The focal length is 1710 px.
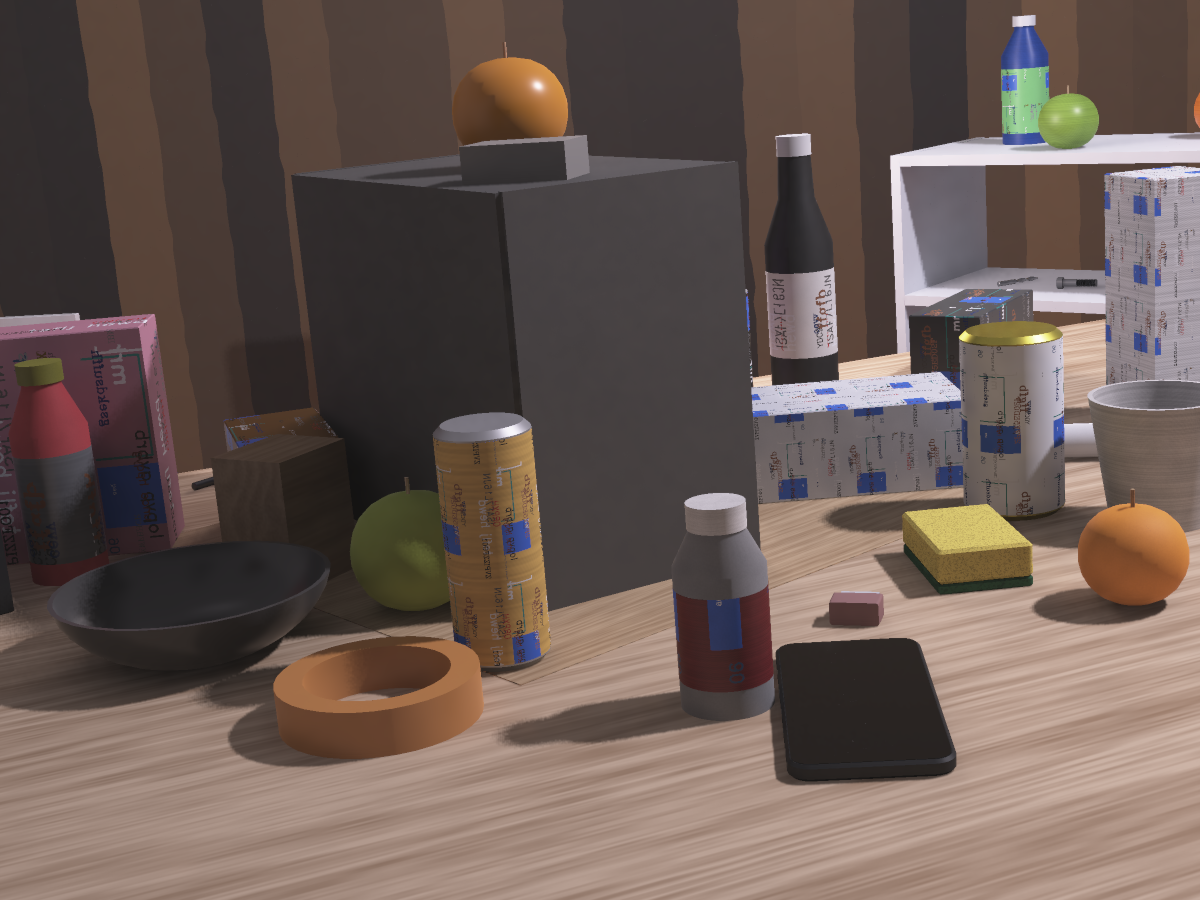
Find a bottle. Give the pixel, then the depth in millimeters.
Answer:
[722,613], 828 millimeters

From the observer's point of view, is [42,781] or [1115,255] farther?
[1115,255]

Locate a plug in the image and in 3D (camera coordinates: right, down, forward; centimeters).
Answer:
[856, 608], at (14.3, 8.8, 95.3)

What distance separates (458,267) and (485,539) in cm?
19.2

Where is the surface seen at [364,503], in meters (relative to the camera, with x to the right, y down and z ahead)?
(-0.169, 0.038, 1.227)

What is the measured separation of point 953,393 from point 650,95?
2799 mm

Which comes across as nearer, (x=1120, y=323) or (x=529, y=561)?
(x=529, y=561)

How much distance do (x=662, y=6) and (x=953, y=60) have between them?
68.9 cm

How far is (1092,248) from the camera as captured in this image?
409.0cm

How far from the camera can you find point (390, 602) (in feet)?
3.344

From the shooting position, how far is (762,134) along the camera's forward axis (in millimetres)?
3946

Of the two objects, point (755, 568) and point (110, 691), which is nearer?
point (755, 568)

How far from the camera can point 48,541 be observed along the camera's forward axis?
114.2 centimetres

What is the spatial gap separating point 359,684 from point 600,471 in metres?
0.201

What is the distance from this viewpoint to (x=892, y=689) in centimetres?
84.2

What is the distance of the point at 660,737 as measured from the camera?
828mm

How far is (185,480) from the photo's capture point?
1.411 m

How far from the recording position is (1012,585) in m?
0.996

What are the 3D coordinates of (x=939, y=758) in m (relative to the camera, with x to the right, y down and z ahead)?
(0.151, 0.137, 0.762)
